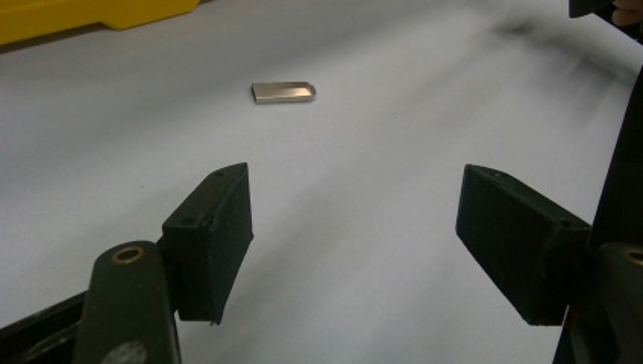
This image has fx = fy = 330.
Operator: What's the distance between the spot at pixel (81,188) and the small silver USB stick seen at (284,91)?
Robot: I'd say 11.1 cm.
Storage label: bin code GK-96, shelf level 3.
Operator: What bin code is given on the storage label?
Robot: The bin code on the label is GK-96.
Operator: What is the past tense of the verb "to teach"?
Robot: Taught
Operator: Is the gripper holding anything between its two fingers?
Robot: No, there is nothing between the gripper's fingers.
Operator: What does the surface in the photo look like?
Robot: A plain, pale grey-white surface
Operator: Find the distance between the spot at pixel (84,196) and the spot at pixel (272,211).
Robot: About 7.6 cm, straight-line.
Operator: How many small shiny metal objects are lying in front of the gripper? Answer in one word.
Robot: One
Operator: Tell me the distance from the viewpoint to the spot at pixel (84,196).
Robot: Its depth is about 13.1 cm.
